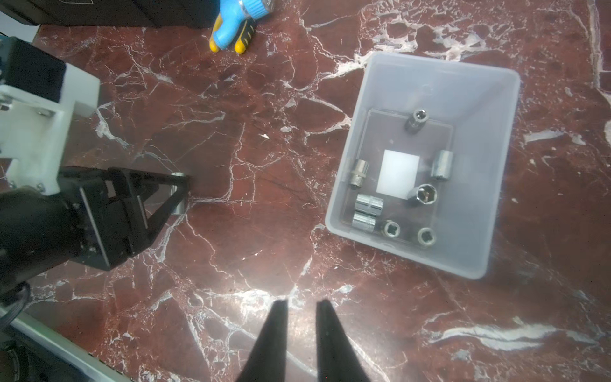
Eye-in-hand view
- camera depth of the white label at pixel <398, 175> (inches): 9
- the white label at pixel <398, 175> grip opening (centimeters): 4
